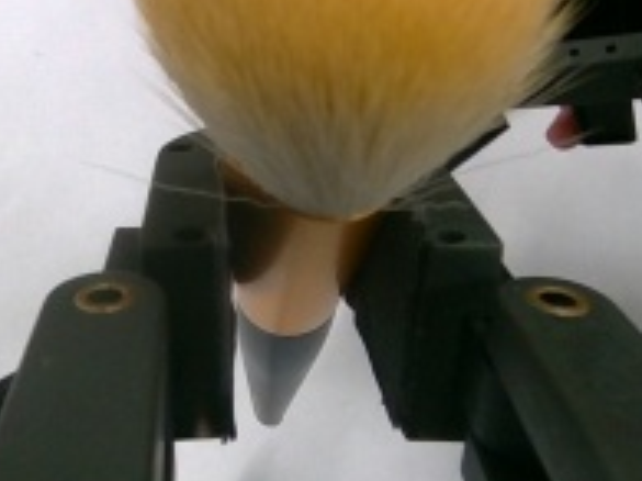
camera depth of the orange-bristled makeup brush at pixel (344, 47) ... 0.076 m
the spot at (459, 314) z-depth ... 0.091 m
viewer distance to the spot at (413, 334) ... 0.092 m
the spot at (110, 331) distance from viewpoint ... 0.073 m
